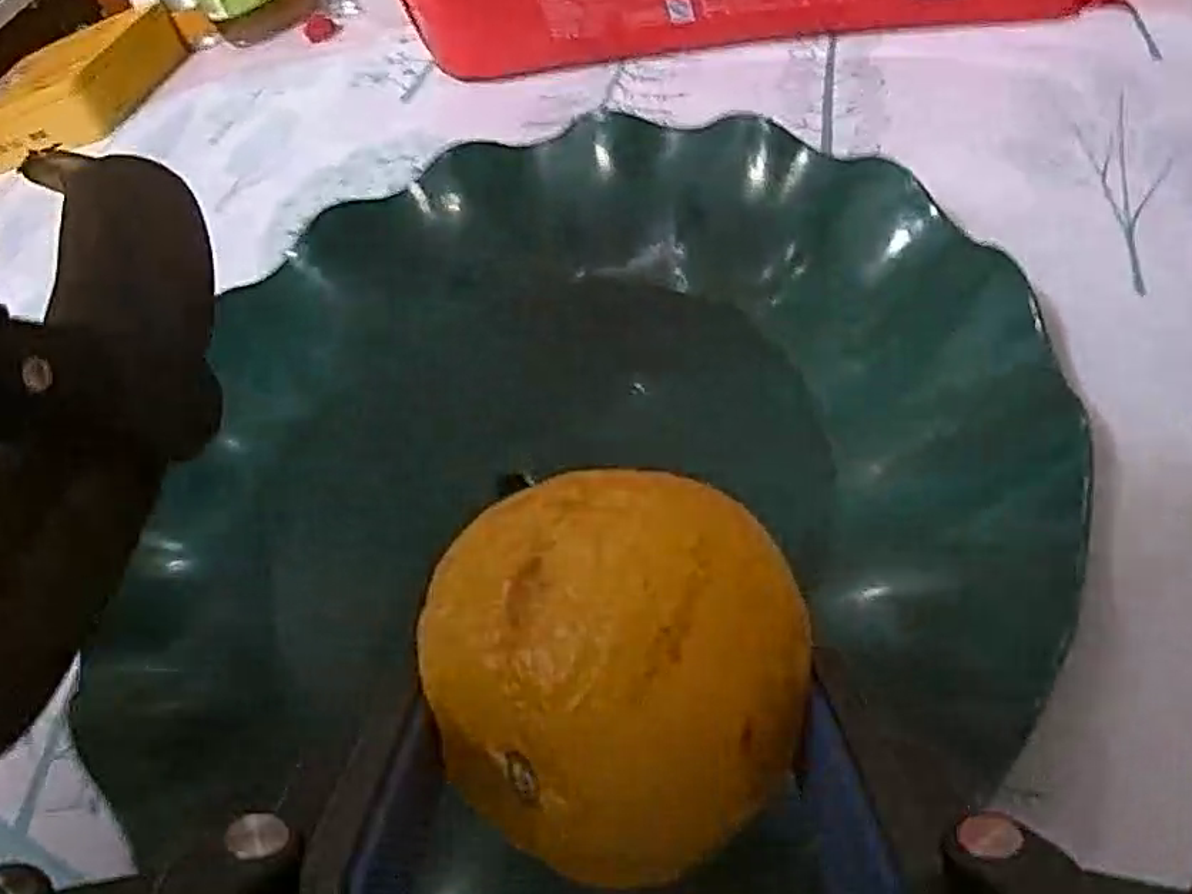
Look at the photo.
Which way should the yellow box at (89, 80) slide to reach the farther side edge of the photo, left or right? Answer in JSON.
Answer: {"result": "right"}
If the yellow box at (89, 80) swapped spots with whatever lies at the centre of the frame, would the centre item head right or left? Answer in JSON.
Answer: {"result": "left"}
